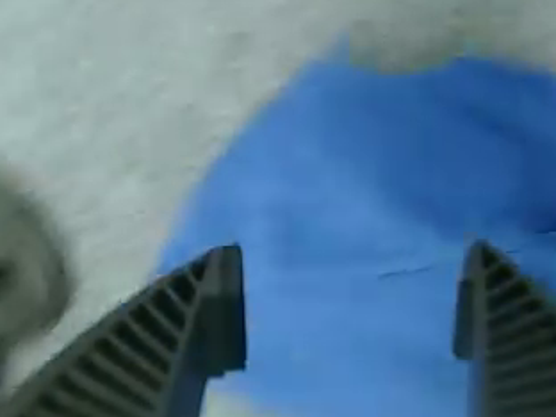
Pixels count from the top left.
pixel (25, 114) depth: 39.4cm.
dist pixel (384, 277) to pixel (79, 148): 15.9cm.
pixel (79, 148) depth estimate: 38.1cm.
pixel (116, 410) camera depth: 9.6cm.
